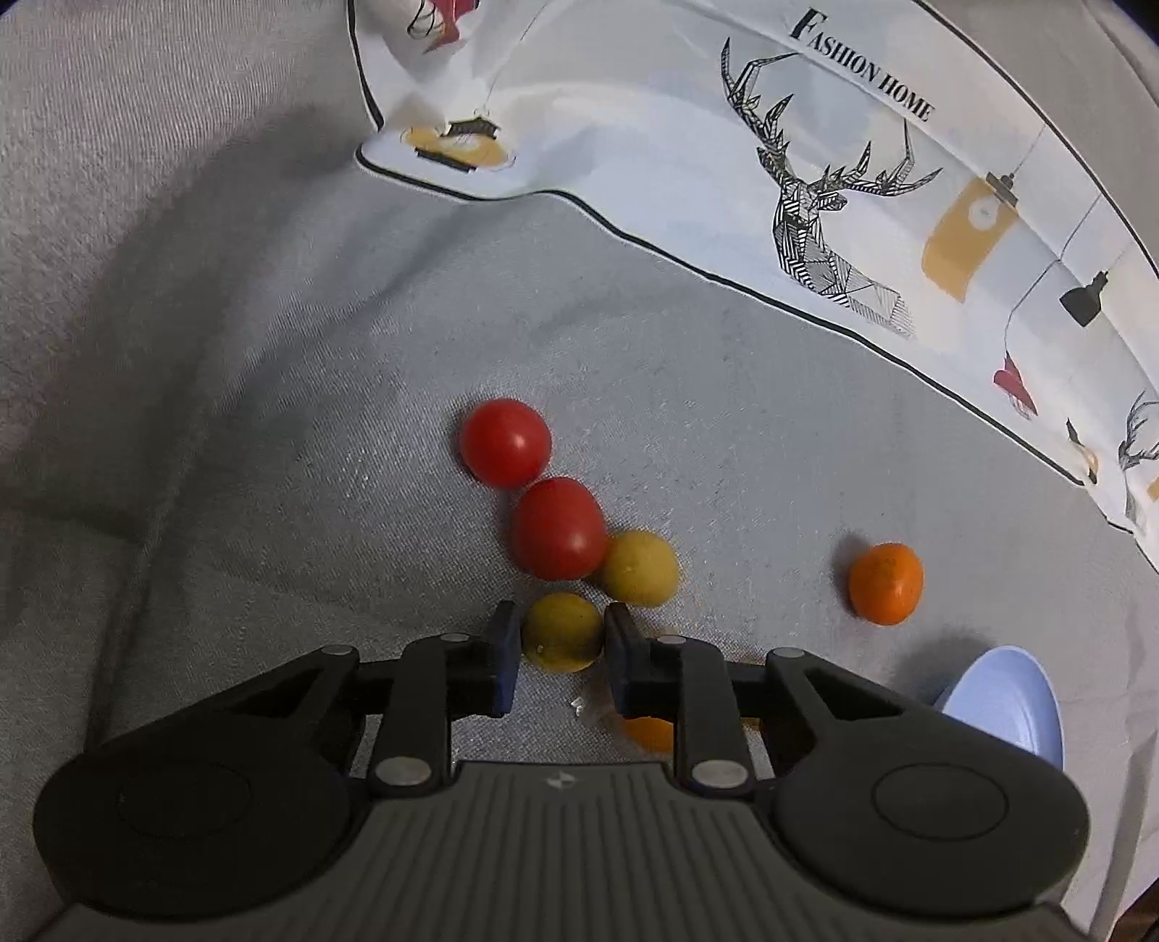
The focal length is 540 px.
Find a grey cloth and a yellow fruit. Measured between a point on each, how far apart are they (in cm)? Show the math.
Grey cloth: at (254, 435), depth ≈ 17.5 cm
Yellow fruit: at (562, 632), depth ≈ 14.3 cm
Difference across the image ≈ 12.8 cm
Depth difference = 17.5 - 14.3 = 3.2 cm
Distance = √(difference across the image² + depth difference²) = √(12.8² + 3.2²) = 13.2 cm
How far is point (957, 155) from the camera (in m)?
0.275
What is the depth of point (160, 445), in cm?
14.6
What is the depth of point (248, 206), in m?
0.142
